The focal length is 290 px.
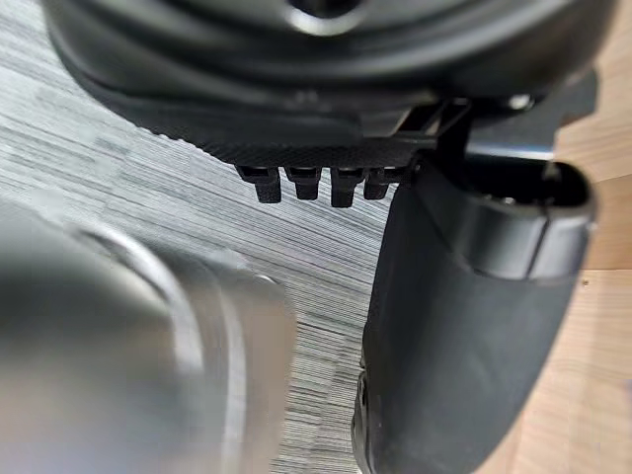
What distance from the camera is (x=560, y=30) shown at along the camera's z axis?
3.8 centimetres

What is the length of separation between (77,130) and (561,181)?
2.017 feet

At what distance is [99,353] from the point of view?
6.9cm

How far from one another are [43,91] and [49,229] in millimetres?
564

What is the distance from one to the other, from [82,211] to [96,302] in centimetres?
50.1

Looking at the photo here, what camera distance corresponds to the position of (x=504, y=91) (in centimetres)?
4.4

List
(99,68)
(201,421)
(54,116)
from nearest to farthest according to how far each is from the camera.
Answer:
1. (99,68)
2. (201,421)
3. (54,116)

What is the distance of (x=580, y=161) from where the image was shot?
0.363 m

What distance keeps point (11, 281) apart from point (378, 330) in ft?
0.257

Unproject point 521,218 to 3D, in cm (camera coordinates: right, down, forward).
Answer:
(2.6, -0.4, 3.9)

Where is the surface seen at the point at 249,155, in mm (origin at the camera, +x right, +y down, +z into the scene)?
(-22, -26, 80)

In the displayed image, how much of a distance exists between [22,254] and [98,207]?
1.622 ft

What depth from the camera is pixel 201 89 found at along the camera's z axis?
0.145ft

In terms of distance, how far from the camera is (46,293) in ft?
0.215

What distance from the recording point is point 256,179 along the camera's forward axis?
0.122 meters

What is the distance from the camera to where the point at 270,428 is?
4.93 inches

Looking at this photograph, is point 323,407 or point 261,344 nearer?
point 261,344

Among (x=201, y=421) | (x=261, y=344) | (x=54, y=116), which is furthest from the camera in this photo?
(x=54, y=116)

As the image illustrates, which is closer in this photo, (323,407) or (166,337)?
(166,337)

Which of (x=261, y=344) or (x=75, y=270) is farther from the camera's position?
(x=261, y=344)

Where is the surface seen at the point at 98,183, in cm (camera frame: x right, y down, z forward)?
(-36.2, -10.7, 46.0)

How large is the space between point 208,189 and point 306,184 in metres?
0.429

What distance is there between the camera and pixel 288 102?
0.148 feet
